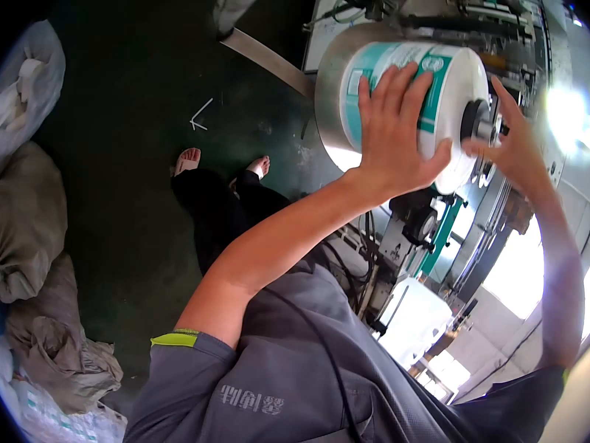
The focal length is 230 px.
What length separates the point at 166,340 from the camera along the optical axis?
193 millimetres

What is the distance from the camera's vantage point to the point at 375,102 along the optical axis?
240mm

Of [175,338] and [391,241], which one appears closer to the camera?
[175,338]

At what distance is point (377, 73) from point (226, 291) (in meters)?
0.353

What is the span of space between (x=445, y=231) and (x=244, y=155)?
112.3 cm

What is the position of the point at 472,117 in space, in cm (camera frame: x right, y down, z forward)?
(23.1, -14.3, 20.7)

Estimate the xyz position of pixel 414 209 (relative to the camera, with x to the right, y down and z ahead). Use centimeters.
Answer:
(45.7, -5.2, 78.7)

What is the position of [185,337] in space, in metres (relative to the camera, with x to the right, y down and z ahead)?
(-0.115, 0.116, 0.191)

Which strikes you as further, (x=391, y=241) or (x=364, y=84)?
(x=391, y=241)

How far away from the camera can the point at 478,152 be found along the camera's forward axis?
0.207 meters

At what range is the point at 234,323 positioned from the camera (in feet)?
0.785

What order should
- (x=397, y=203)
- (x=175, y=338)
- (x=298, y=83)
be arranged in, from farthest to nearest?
1. (x=397, y=203)
2. (x=298, y=83)
3. (x=175, y=338)

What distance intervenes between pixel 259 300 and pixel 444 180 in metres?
0.344

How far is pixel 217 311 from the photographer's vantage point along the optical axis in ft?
0.786

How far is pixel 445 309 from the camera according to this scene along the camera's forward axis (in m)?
0.884

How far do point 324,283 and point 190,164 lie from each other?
976 mm

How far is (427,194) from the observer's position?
82.2cm

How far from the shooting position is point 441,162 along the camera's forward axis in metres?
0.217

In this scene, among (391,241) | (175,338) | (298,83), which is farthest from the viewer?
(391,241)

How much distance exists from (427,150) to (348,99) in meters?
0.152

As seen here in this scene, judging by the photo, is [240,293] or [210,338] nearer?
[210,338]

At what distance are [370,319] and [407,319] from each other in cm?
21.8

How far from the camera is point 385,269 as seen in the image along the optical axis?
109.0cm
